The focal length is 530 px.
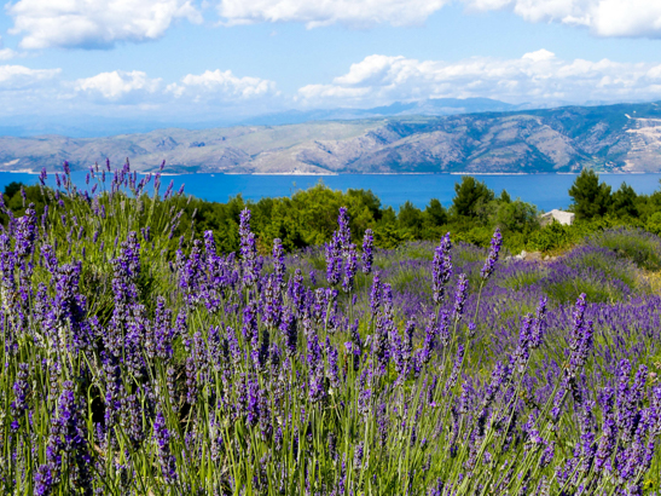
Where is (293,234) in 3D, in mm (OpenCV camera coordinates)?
(-648, -244, 9319)

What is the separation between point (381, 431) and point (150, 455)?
0.78m

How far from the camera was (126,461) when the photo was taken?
164cm

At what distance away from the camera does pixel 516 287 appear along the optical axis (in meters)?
6.04

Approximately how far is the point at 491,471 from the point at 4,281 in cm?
177

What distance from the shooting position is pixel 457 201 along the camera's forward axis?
14705 millimetres

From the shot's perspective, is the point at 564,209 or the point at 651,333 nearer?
the point at 651,333

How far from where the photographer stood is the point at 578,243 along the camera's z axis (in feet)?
29.6

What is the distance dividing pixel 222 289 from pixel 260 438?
2.84 ft

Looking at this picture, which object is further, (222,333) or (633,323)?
(633,323)

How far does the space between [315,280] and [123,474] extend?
15.8 ft

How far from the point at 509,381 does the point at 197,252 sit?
143 cm

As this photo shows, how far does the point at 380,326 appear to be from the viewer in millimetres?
2013

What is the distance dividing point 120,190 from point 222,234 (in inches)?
154

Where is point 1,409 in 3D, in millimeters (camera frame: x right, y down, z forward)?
(-970, 478, 1623)

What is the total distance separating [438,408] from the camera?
2.04 metres

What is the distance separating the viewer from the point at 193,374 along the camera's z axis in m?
1.55

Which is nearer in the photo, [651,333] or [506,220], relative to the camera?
[651,333]

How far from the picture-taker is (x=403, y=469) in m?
1.71

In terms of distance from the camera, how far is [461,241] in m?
9.43

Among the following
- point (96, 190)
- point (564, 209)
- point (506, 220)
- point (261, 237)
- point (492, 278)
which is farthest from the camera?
point (564, 209)

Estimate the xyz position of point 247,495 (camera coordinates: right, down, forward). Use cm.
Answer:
(-22, 65, 140)

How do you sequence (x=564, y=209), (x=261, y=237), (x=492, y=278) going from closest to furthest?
(x=492, y=278) < (x=261, y=237) < (x=564, y=209)
